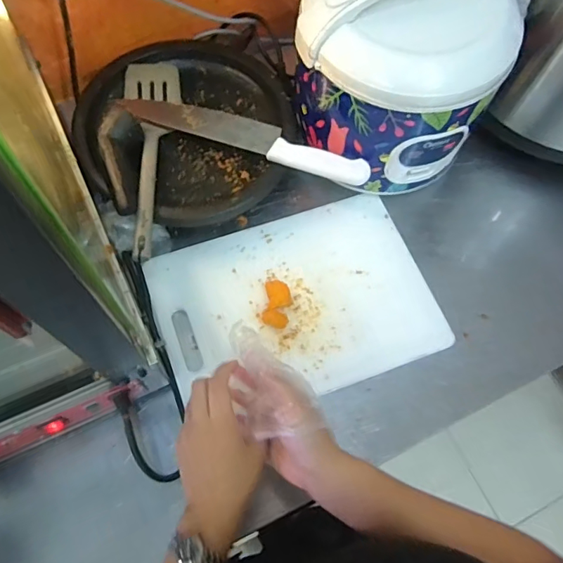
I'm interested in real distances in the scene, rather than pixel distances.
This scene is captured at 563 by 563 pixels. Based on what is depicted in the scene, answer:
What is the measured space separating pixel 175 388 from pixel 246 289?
15.6 centimetres

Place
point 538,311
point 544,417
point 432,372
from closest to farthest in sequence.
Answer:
1. point 432,372
2. point 538,311
3. point 544,417

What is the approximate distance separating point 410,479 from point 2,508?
123.4 cm

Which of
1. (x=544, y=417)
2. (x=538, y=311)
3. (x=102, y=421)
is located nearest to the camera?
(x=102, y=421)

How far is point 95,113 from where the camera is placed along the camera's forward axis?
0.655m

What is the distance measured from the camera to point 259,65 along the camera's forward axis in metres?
0.722

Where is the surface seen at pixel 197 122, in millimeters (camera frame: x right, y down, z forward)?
(-115, -216, 657)

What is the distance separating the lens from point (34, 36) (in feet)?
2.034

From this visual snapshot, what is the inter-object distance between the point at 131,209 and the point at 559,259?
59.1 centimetres

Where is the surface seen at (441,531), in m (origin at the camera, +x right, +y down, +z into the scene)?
(0.129, 0.203, 0.387)

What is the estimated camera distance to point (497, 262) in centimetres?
68.4

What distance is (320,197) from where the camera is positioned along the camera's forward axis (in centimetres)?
70.9

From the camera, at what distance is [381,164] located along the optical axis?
24.41 inches

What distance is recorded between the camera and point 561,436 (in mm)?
1395

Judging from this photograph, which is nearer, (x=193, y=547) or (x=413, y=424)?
(x=193, y=547)

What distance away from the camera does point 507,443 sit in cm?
142.5

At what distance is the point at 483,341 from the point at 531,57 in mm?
378

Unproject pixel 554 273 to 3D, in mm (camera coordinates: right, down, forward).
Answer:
(387, -12, 690)

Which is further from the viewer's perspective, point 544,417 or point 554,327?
point 544,417

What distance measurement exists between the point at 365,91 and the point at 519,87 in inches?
11.08

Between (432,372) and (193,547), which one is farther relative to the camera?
(432,372)

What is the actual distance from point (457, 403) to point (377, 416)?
10.4 cm

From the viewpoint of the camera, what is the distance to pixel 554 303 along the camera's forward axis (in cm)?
67.7
